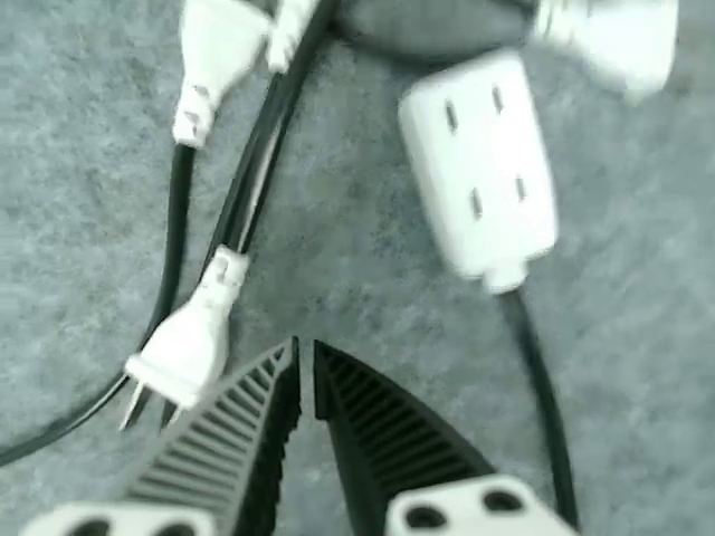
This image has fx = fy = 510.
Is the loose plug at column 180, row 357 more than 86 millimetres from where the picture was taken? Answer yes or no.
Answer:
yes
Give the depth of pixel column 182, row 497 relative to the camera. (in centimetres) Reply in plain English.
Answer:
The distance between the lens and pixel column 182, row 497 is 7 centimetres.
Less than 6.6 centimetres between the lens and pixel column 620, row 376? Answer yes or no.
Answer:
no
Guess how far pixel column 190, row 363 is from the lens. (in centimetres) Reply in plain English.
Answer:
Measured from the camera, pixel column 190, row 363 is 11 centimetres away.
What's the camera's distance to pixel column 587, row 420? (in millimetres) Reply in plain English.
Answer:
The camera sees pixel column 587, row 420 at a depth of 130 millimetres.
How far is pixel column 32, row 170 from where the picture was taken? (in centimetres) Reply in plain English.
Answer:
From the lens, pixel column 32, row 170 is about 12 centimetres away.
